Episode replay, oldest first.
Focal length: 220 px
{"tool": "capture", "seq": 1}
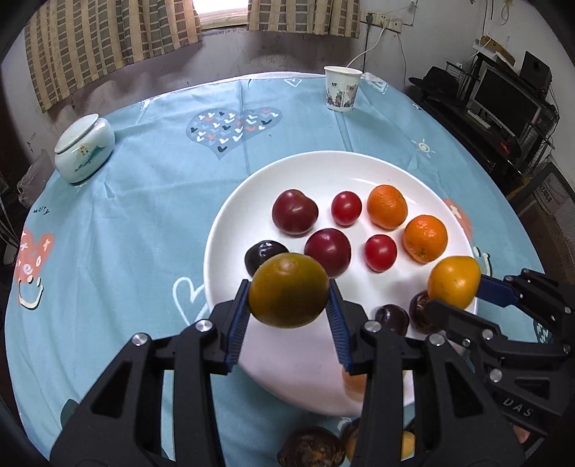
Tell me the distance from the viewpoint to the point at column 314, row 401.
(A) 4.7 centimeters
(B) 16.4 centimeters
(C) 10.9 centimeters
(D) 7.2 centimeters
(C) 10.9 centimeters

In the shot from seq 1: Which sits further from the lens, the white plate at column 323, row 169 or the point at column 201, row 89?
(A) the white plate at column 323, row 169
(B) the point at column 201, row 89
(B) the point at column 201, row 89

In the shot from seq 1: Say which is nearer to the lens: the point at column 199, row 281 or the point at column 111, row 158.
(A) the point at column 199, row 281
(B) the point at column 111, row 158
(A) the point at column 199, row 281

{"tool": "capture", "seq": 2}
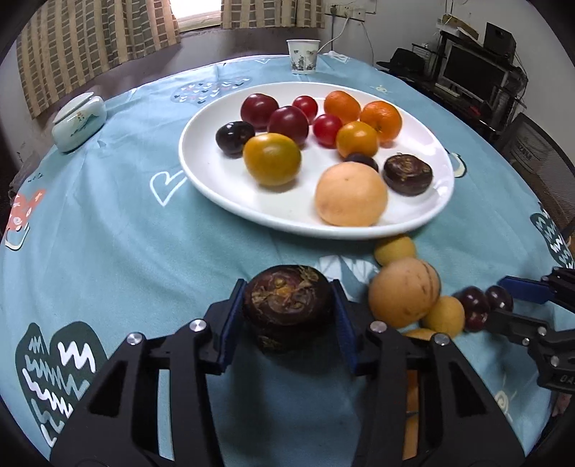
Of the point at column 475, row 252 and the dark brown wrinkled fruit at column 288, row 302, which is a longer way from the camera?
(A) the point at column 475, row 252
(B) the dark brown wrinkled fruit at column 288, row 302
(A) the point at column 475, row 252

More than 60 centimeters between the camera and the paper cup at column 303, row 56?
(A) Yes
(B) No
(B) No

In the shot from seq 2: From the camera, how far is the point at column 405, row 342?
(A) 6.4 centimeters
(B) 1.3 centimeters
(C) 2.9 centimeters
(A) 6.4 centimeters

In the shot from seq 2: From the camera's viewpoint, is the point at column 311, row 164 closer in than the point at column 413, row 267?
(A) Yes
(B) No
(B) No

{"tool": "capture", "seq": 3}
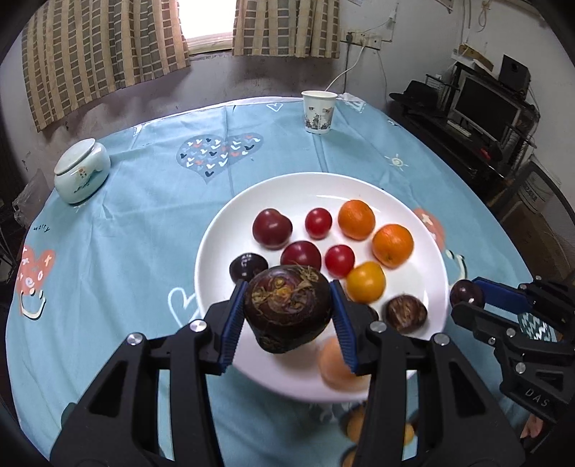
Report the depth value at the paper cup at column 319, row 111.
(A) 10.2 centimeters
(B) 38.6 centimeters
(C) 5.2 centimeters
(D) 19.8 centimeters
(B) 38.6 centimeters

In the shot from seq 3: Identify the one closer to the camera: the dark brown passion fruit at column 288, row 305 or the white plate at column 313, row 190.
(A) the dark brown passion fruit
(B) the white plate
(A) the dark brown passion fruit

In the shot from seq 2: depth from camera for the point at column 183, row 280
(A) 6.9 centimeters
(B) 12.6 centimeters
(B) 12.6 centimeters

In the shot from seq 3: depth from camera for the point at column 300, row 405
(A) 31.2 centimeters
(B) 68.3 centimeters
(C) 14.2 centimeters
(C) 14.2 centimeters

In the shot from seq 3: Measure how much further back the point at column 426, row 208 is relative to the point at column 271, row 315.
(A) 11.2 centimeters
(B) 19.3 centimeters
(B) 19.3 centimeters

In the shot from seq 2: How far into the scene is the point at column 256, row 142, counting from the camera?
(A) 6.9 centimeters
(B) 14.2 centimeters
(B) 14.2 centimeters

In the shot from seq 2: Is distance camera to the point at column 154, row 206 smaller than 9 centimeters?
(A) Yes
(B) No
(B) No

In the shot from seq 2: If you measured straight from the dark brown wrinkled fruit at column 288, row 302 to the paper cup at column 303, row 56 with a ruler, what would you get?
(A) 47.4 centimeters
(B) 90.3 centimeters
(A) 47.4 centimeters

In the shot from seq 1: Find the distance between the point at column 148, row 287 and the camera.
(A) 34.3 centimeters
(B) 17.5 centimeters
(B) 17.5 centimeters

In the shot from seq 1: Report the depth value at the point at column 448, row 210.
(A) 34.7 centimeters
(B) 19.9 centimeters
(B) 19.9 centimeters

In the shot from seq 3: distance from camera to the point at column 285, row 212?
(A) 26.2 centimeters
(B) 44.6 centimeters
(A) 26.2 centimeters

